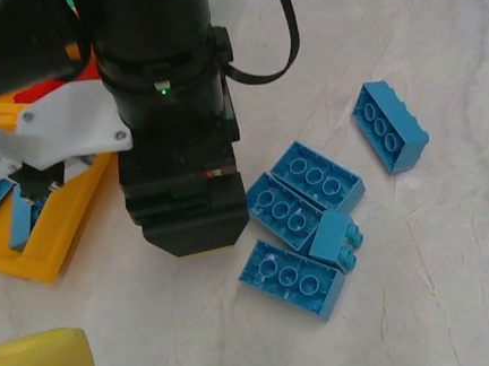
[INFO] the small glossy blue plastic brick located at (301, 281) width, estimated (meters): 0.031
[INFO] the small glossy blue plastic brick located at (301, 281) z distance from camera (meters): 0.286
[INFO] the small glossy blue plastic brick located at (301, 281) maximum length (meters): 0.066
